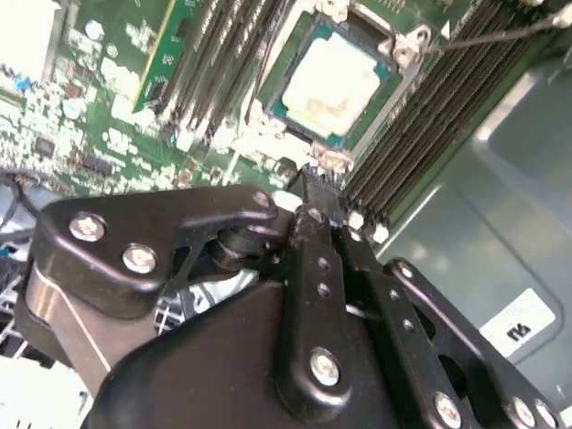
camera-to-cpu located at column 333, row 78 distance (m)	0.19
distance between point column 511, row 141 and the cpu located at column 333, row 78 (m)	0.10
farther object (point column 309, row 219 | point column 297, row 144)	point column 297, row 144
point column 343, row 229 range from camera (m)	0.13
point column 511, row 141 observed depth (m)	0.19
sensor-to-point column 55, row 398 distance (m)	0.22
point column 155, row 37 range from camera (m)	0.19
